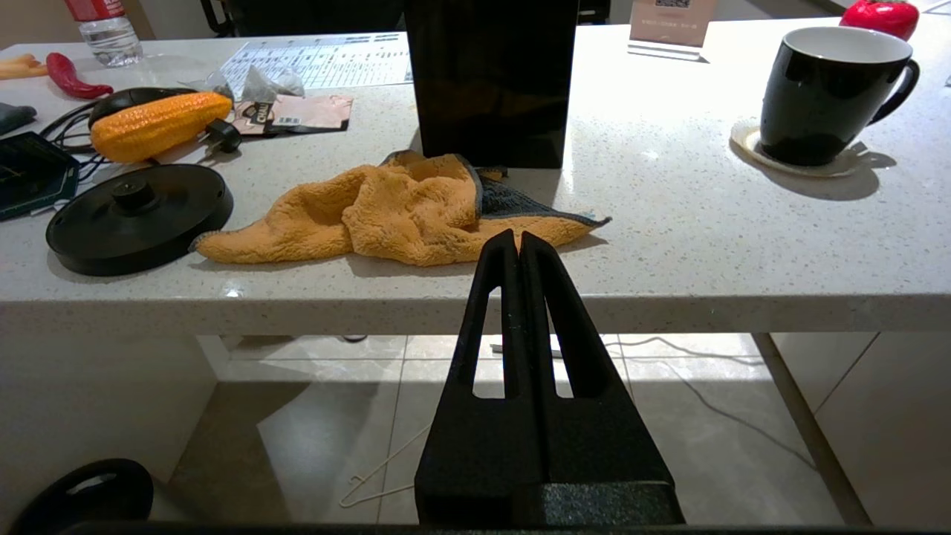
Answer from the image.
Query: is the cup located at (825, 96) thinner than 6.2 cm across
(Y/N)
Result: N.
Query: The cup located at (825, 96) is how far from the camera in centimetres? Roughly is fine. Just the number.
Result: 39
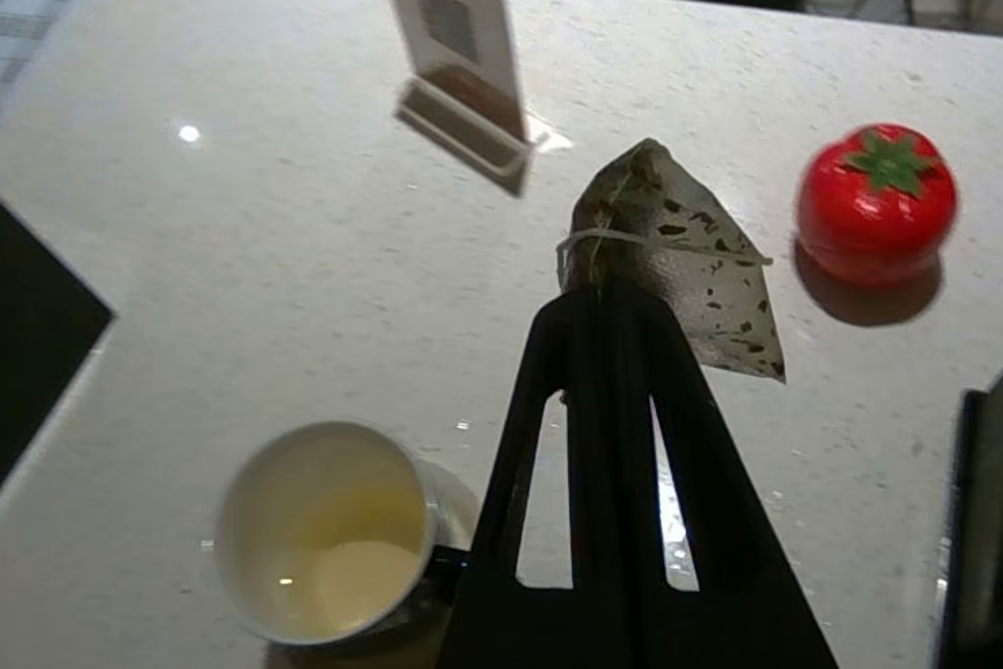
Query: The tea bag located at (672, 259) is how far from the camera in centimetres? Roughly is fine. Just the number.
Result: 14
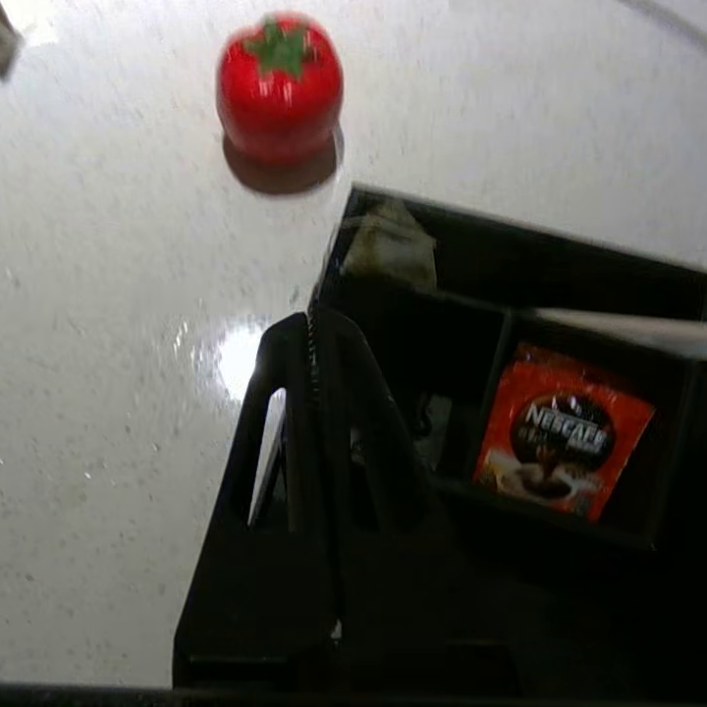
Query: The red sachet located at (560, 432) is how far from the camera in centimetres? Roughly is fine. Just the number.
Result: 29
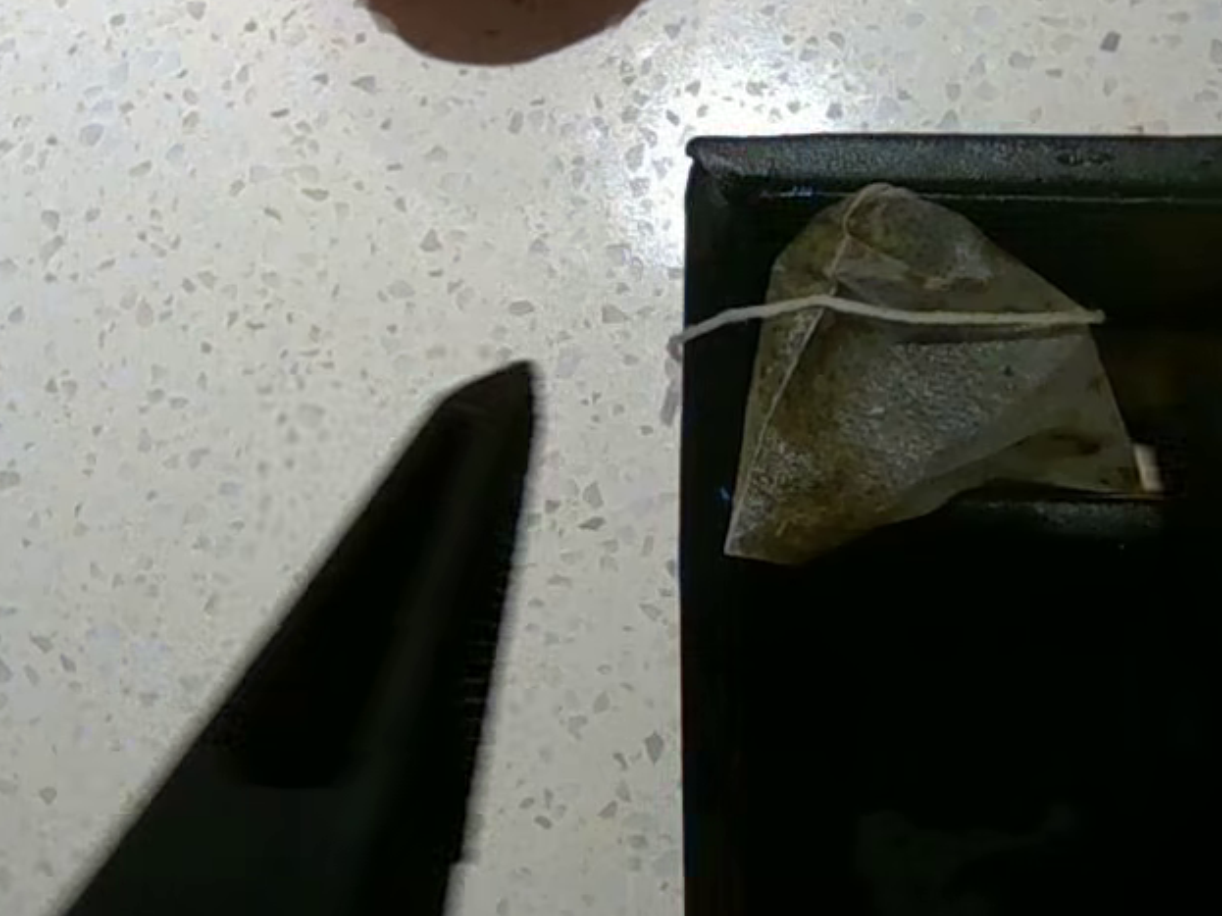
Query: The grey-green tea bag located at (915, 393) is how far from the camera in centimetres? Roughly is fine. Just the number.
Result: 13
